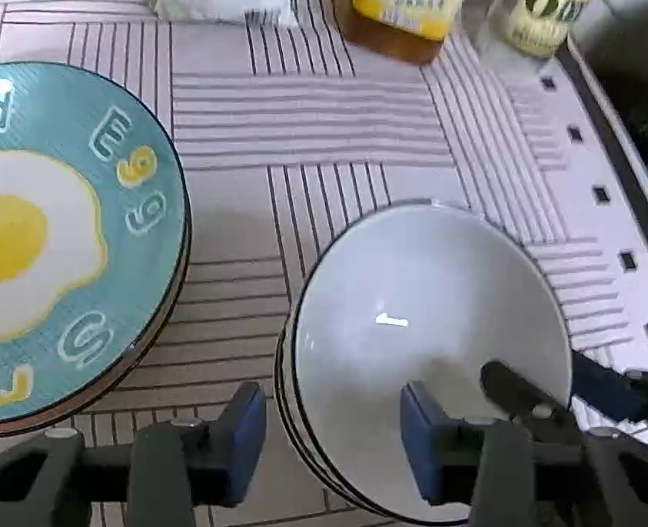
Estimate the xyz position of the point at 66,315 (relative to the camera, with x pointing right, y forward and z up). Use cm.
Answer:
(-12.1, 25.6, -2.4)

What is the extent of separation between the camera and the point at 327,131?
14.14 inches

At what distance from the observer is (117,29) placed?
0.355 meters

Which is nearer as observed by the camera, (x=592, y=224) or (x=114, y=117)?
(x=114, y=117)

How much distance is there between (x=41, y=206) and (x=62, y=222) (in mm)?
16

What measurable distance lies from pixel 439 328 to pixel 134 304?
5.37 inches

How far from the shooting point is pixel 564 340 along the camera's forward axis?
238 mm

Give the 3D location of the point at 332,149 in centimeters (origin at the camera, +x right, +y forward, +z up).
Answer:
(0.5, 35.3, 6.9)

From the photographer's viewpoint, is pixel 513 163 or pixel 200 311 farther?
pixel 513 163

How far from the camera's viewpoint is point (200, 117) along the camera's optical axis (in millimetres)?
339

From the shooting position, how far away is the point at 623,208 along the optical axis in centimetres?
40.6

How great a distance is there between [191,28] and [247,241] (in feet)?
0.548

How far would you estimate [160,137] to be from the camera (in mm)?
278

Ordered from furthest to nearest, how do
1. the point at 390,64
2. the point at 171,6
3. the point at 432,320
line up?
the point at 390,64, the point at 171,6, the point at 432,320

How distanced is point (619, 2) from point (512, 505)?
58.0cm

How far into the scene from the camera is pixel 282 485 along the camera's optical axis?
0.836ft

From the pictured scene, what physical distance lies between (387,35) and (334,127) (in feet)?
0.280

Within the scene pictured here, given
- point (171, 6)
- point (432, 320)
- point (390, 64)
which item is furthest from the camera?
point (390, 64)

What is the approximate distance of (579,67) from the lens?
474 millimetres

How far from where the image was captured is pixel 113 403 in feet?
0.825

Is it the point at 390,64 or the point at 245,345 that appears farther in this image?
the point at 390,64

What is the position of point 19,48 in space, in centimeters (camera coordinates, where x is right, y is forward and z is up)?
(-20.1, 32.8, 14.2)

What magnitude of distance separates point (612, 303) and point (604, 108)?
19.6cm
